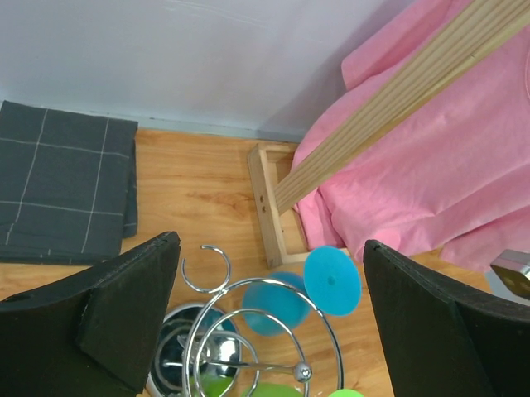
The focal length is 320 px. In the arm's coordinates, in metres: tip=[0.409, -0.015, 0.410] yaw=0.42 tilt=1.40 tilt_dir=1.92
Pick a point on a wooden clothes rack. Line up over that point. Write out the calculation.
Wooden clothes rack: pixel (489, 22)
Where the gripper would land: (155, 333)
Error right in the image ~ 0.175 m
Error up in the image ~ 0.214 m
Image right, in the arm's axes = (cos(yaw), sin(yaw)) = (cos(0.42), sin(0.42)) = (0.913, 0.408)
Image up, in the arm's axes = (-sin(yaw), cos(yaw)) = (-0.408, 0.913)
Move = error right * image right + error up * image up = 0.175 * (0.913, 0.408) + 0.214 * (-0.408, 0.913) = (0.072, 0.267) m
Goal = tip + move = (0.409, -0.015) + (0.072, 0.267) = (0.481, 0.252) m
Distance to move = sqrt(0.072**2 + 0.267**2) = 0.277 m
Lined up before the move (within 0.02 m)? 0.277 >= 0.02, so no
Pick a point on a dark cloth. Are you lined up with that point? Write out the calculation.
Dark cloth: pixel (69, 207)
Where the gripper would land: (155, 333)
Error right in the image ~ -0.155 m
Error up in the image ~ 0.153 m
Image right, in the arm's axes = (cos(yaw), sin(yaw)) = (cos(0.42), sin(0.42)) = (0.913, 0.408)
Image up, in the arm's axes = (-sin(yaw), cos(yaw)) = (-0.408, 0.913)
Move = error right * image right + error up * image up = -0.155 * (0.913, 0.408) + 0.153 * (-0.408, 0.913) = (-0.204, 0.076) m
Goal = tip + move = (0.409, -0.015) + (-0.204, 0.076) = (0.205, 0.061) m
Distance to move = sqrt((-0.204)**2 + 0.076**2) = 0.218 m
Lined up (within 0.02 m)? 0.218 >= 0.02, so no
